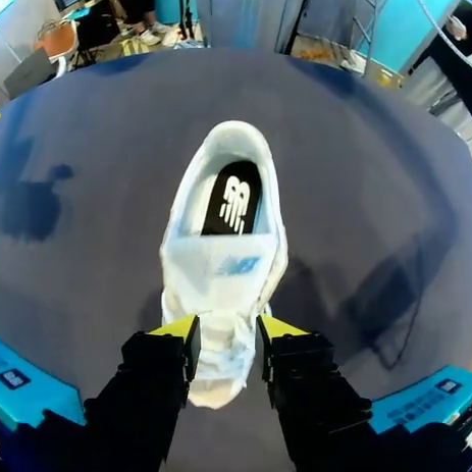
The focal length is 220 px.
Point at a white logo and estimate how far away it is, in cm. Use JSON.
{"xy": [238, 192], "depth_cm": 21.3}
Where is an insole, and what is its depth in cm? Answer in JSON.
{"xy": [231, 214], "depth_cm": 21.5}
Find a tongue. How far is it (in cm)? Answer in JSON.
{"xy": [238, 263], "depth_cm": 15.6}
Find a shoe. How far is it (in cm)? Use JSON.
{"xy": [224, 242], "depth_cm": 16.0}
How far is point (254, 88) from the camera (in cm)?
29.6
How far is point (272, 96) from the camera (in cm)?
29.4
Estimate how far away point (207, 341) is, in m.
0.140
